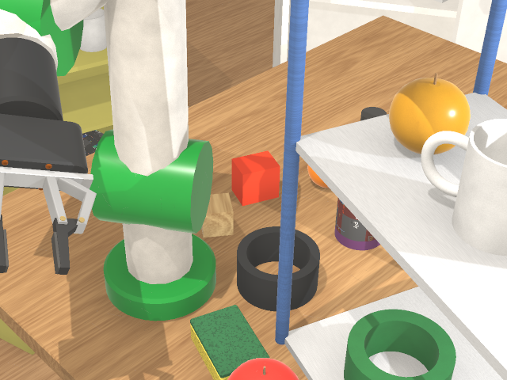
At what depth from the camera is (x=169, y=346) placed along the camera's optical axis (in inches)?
34.91

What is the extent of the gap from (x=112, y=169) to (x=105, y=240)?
22.1 centimetres

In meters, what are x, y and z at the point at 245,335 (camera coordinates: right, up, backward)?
(-0.009, -0.157, -0.861)

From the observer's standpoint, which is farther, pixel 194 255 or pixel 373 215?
pixel 194 255

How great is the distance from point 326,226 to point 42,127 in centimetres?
49.7

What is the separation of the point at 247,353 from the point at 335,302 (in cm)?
15.4

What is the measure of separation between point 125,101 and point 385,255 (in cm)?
41.1

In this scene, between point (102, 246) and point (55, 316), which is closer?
point (55, 316)

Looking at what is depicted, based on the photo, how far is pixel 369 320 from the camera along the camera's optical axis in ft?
2.769

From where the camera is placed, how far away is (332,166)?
69.9 cm

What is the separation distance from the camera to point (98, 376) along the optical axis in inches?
33.52

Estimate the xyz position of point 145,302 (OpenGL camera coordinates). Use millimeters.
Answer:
(-122, -126, -897)

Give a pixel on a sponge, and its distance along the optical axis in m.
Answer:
(225, 341), 0.853 m

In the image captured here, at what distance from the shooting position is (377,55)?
1454 millimetres

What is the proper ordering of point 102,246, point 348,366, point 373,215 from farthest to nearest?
point 102,246 > point 348,366 > point 373,215

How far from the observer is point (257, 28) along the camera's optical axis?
335.2cm

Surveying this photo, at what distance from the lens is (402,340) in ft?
2.821

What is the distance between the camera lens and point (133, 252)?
0.899 metres
